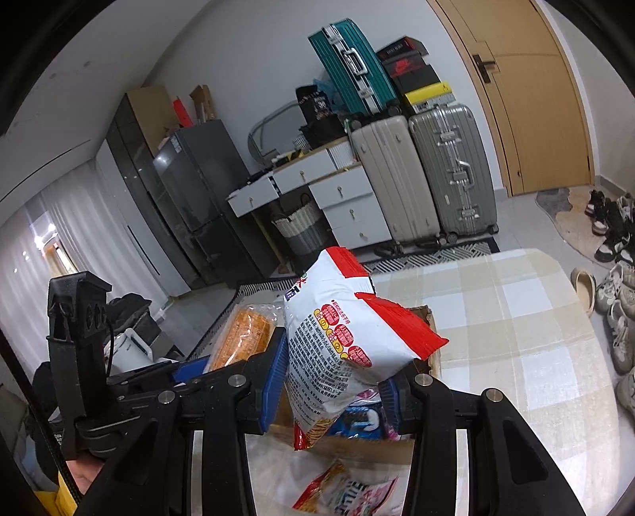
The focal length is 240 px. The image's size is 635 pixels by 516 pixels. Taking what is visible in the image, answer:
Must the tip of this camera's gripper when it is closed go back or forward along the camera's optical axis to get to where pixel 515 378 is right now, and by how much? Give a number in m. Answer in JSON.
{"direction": "forward", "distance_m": 0.078}

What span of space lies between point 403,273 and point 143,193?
2.526 m

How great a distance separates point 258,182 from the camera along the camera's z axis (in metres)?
1.416

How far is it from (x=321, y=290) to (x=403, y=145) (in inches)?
47.93

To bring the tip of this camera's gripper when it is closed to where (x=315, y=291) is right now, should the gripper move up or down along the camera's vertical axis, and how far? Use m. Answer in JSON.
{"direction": "up", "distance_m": 0.029}

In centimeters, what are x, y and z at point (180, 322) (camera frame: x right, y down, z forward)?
(-156.0, 52.1, 221.0)

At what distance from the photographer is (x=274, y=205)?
5.664ft

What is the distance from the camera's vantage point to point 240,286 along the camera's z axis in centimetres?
209.7

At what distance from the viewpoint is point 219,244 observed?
6.118ft

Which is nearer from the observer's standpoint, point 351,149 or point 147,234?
point 351,149

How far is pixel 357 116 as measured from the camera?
1.109 m

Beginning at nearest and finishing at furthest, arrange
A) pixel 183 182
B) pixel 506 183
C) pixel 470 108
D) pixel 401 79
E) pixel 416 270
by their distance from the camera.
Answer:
pixel 416 270, pixel 401 79, pixel 470 108, pixel 506 183, pixel 183 182

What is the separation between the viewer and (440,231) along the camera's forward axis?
4.259 feet

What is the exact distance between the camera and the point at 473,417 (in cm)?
6.2

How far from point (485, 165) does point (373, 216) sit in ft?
2.322

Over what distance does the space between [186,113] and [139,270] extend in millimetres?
2015

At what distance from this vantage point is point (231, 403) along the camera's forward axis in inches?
2.48

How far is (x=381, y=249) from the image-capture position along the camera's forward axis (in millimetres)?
1512

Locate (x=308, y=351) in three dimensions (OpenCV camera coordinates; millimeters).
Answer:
(-8, 31, 93)

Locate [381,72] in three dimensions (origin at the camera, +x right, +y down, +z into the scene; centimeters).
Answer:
(27.4, -102.8, 90.9)

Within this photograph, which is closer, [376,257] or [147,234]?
[376,257]

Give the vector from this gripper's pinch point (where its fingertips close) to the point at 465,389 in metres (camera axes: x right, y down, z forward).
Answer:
(0.165, 0.104, 0.107)

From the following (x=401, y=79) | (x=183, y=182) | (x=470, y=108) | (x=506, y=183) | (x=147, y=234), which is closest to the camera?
(x=401, y=79)

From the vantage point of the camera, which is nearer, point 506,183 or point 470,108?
point 470,108

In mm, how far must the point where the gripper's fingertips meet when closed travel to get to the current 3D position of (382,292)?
369

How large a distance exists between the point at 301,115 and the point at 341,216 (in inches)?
32.16

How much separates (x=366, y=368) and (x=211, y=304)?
2389 mm
